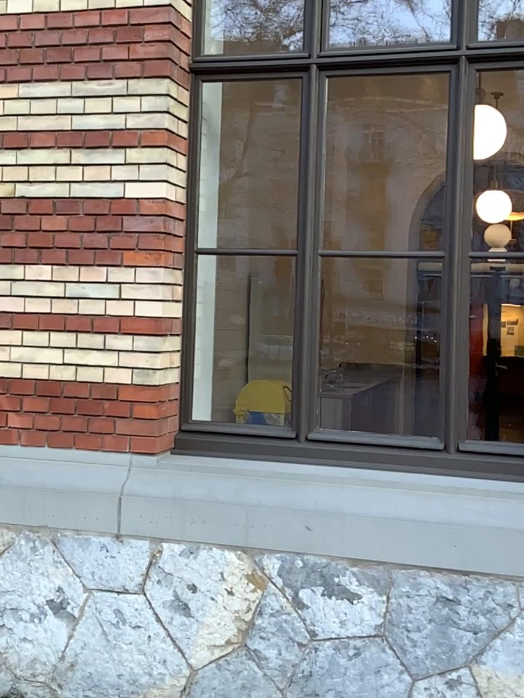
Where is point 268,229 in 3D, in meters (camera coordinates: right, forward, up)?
(0.03, 4.46, 0.56)

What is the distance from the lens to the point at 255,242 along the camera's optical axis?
4.43 m

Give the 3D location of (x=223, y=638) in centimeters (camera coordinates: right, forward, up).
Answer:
(-15, 375, -111)

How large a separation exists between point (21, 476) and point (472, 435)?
1841 mm

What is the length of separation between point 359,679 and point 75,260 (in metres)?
1.99

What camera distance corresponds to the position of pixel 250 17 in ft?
14.4

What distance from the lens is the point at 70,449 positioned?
399 cm

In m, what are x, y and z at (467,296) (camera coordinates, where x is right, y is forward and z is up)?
(0.82, 3.82, 0.21)

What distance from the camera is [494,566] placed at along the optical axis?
349 centimetres

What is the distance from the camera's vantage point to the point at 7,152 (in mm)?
4050

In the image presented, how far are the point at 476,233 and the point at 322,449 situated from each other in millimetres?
1063

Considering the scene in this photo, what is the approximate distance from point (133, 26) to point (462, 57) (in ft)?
4.43

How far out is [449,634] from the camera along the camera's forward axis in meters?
3.52

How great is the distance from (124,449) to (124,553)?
41 centimetres

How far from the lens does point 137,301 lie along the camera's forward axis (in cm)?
391

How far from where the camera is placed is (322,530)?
12.0 feet

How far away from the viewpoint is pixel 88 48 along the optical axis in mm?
3934
